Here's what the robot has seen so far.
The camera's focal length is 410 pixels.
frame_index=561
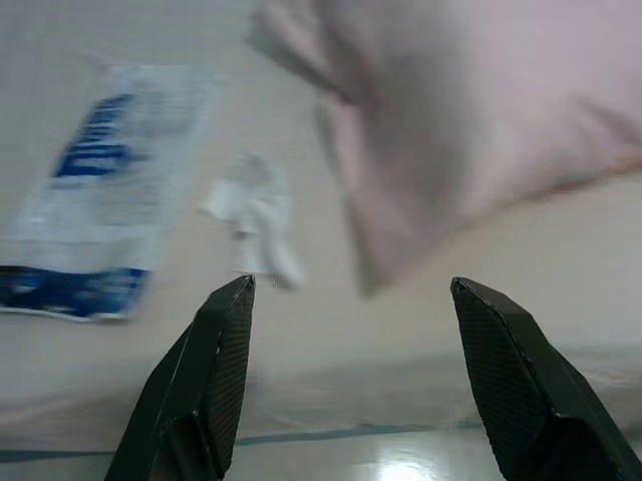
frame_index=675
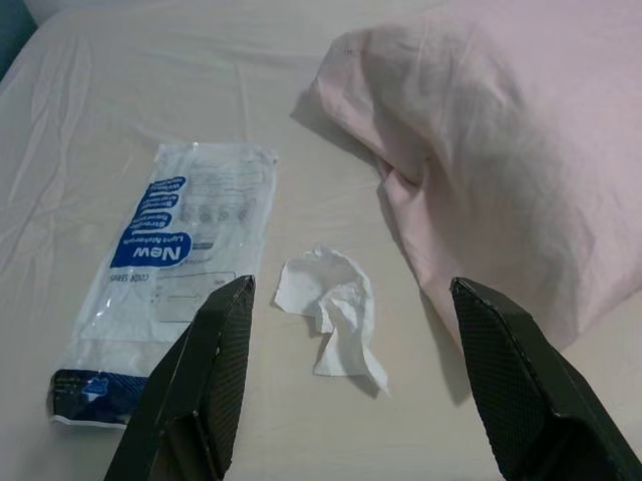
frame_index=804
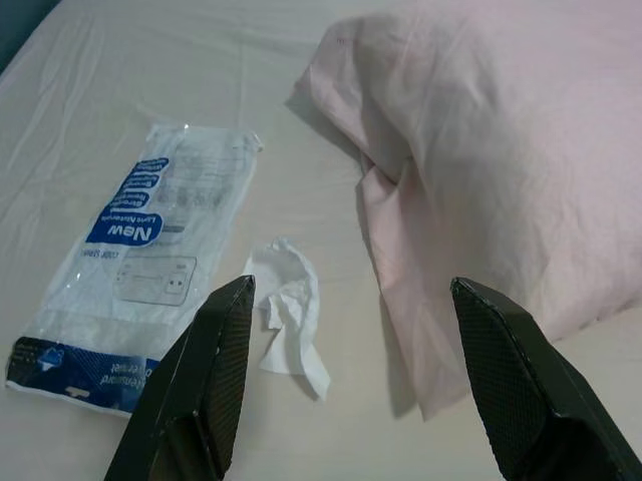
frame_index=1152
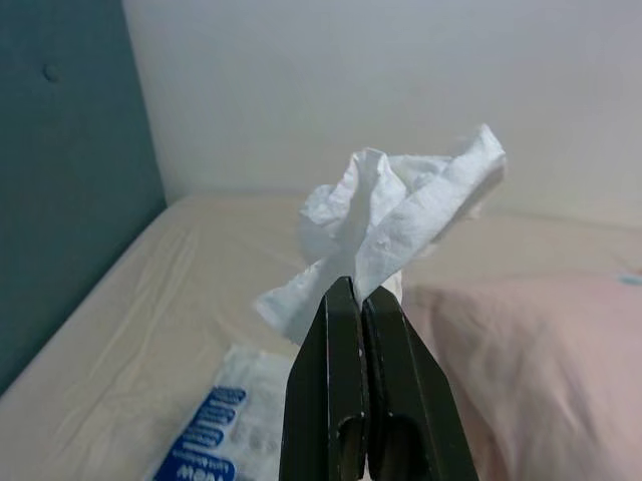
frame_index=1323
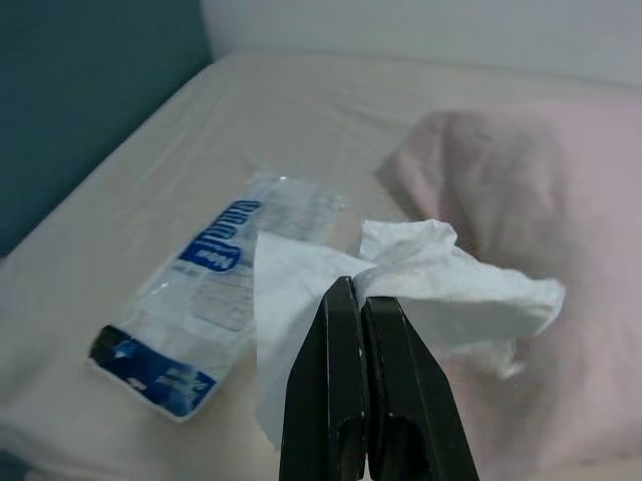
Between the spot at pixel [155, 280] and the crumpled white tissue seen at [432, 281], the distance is 0.455 meters.
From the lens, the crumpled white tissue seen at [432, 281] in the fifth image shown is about 0.103 meters away.
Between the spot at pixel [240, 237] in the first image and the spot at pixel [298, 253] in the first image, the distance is 0.057 meters.
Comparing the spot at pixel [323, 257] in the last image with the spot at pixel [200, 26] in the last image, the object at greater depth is the spot at pixel [200, 26] in the last image.
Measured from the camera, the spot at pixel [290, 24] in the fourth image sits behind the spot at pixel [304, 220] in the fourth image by 0.634 meters.
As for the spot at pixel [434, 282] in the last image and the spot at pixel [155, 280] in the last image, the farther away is the spot at pixel [155, 280] in the last image.
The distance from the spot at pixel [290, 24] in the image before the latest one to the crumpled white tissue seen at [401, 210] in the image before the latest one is 0.791 meters.
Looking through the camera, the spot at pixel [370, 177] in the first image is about 0.386 meters away.
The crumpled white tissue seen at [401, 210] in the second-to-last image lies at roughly 0.103 meters from the camera.
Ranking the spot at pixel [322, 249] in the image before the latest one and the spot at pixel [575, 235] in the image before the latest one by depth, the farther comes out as the spot at pixel [575, 235] in the image before the latest one.
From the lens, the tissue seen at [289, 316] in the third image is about 0.339 meters away.
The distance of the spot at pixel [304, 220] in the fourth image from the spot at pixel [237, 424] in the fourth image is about 0.398 meters.
